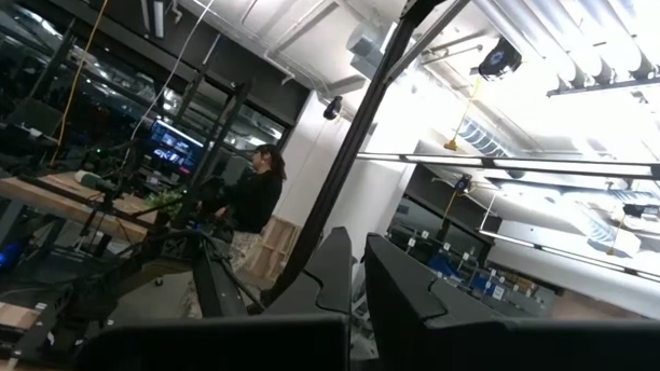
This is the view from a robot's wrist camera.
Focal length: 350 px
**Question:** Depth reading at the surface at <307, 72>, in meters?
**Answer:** 4.49

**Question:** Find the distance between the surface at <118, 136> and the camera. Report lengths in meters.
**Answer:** 3.89

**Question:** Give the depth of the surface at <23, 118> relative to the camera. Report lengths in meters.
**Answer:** 3.44

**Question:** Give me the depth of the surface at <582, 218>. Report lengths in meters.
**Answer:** 3.76

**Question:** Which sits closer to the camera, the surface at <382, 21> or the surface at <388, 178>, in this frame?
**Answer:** surface at <382, 21>

